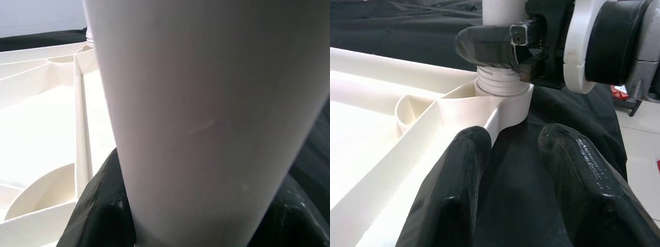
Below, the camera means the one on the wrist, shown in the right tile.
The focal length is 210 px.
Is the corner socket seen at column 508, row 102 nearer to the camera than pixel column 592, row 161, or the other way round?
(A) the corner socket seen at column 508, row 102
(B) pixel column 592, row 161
(B) pixel column 592, row 161
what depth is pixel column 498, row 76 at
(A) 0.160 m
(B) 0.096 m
(A) 0.160 m
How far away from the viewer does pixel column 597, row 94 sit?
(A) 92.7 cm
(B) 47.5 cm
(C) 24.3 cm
(C) 24.3 cm
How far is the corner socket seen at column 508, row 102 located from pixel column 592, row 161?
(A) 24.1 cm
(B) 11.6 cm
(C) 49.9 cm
(B) 11.6 cm
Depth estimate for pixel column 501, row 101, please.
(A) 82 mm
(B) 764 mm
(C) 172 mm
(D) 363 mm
(C) 172 mm
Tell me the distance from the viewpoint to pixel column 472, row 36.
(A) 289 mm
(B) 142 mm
(B) 142 mm
